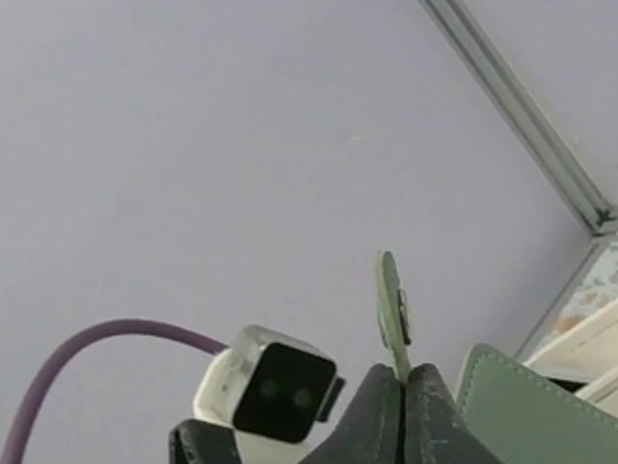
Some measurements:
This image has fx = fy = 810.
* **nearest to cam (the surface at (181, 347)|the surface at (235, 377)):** The surface at (235, 377)
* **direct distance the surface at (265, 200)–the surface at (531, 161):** 36 centimetres
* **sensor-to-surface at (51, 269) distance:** 73 centimetres
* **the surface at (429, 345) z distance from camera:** 89 centimetres
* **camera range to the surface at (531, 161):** 98 centimetres
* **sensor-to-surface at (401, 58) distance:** 91 centimetres
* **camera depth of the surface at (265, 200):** 82 centimetres
